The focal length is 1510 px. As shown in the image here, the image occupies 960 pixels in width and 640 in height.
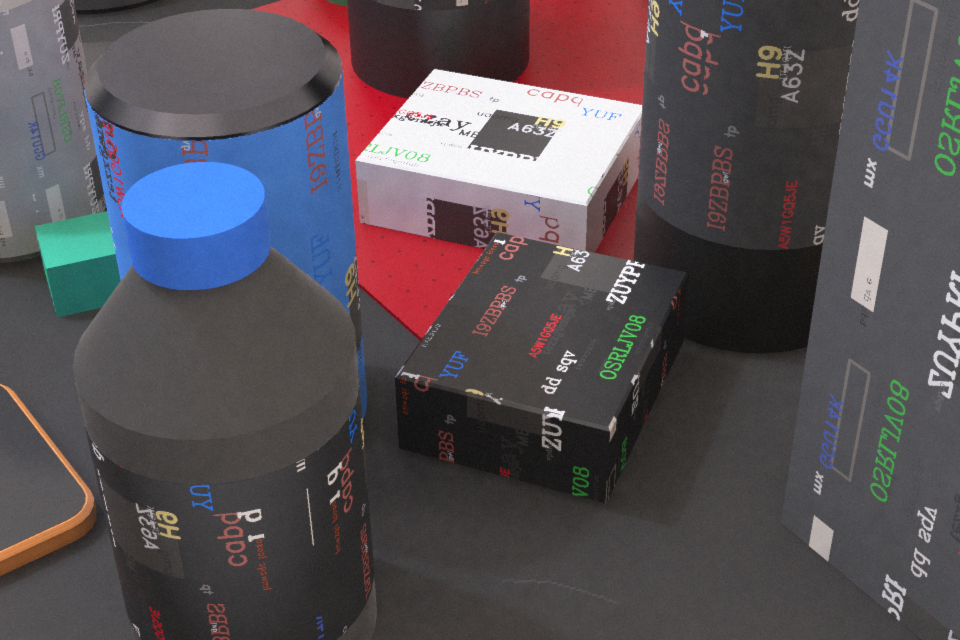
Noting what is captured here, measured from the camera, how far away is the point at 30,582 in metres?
0.41

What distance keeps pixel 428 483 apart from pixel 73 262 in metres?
0.15

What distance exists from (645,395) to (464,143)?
0.439 ft

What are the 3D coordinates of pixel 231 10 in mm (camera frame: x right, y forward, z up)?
(-67, 410, 84)

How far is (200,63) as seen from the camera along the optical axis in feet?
1.27

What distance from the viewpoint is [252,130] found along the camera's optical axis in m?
0.37

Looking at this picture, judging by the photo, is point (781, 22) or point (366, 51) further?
point (366, 51)

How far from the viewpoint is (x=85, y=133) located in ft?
1.72

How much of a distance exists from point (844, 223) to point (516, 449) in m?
0.12

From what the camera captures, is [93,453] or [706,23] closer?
[93,453]

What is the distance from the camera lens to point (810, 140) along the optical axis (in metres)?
0.43

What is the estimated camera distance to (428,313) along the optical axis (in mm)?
501

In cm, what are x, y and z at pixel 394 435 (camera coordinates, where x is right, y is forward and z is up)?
(-2.6, 45.5, -3.5)

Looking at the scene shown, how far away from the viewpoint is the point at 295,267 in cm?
34.2

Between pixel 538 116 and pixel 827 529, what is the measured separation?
0.21 metres

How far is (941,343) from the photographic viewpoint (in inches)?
13.53

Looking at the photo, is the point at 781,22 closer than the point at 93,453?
No

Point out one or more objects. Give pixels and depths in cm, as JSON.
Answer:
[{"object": "box", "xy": [500, 163], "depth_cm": 52.3}]
